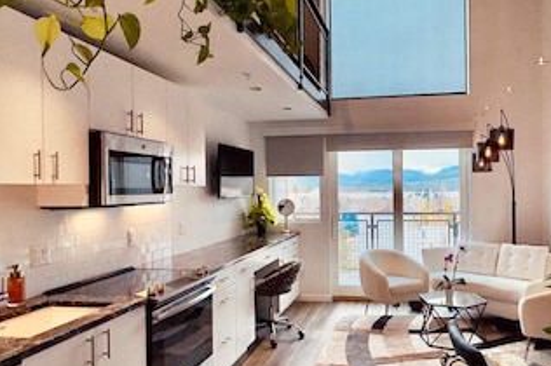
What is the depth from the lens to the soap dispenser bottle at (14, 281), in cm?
220.4
